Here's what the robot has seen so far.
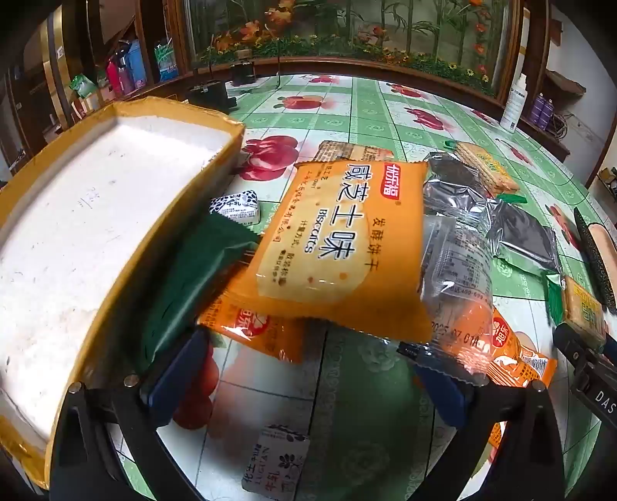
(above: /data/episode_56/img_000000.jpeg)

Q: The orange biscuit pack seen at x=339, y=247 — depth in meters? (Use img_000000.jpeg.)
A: 0.089
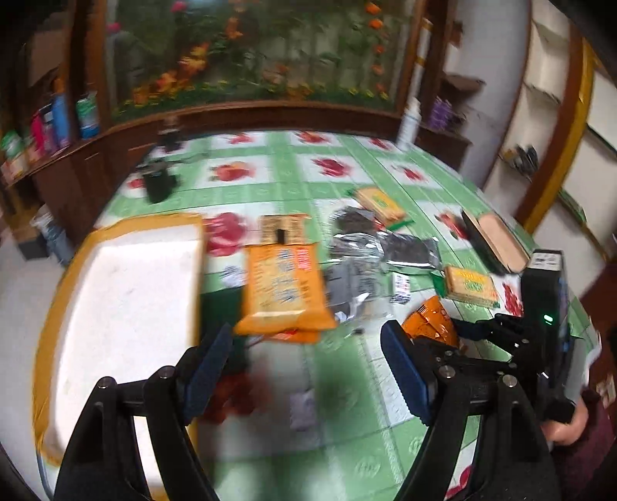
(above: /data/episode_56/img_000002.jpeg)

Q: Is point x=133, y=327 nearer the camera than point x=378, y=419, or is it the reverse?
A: point x=378, y=419
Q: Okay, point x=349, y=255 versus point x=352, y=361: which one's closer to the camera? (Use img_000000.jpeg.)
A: point x=349, y=255
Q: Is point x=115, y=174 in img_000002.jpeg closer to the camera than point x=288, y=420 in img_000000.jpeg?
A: No.
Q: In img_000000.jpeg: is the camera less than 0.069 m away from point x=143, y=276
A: No.
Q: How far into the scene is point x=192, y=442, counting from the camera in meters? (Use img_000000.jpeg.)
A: 0.079
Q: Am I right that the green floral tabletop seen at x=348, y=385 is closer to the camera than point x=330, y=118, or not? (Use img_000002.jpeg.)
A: Yes.
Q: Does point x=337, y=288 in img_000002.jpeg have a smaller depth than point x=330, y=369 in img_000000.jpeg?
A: No.
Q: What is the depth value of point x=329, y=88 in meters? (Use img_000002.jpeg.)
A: 1.121
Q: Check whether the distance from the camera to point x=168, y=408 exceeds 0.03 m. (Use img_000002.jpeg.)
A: Yes.
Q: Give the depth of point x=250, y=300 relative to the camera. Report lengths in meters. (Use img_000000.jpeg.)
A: 0.091
